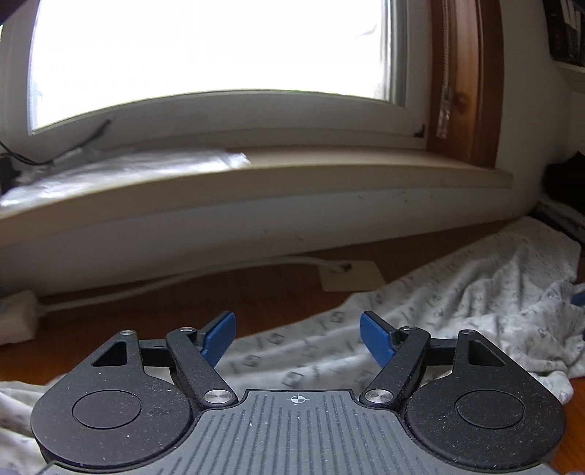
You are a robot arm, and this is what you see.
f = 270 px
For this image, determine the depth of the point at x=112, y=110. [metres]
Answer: 0.228
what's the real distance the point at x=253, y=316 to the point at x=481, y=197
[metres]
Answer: 0.424
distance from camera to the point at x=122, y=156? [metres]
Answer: 0.239
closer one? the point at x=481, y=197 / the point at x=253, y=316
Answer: point at x=253, y=316
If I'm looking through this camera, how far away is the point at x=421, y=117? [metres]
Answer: 0.392
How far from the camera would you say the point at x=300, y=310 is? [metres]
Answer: 0.227
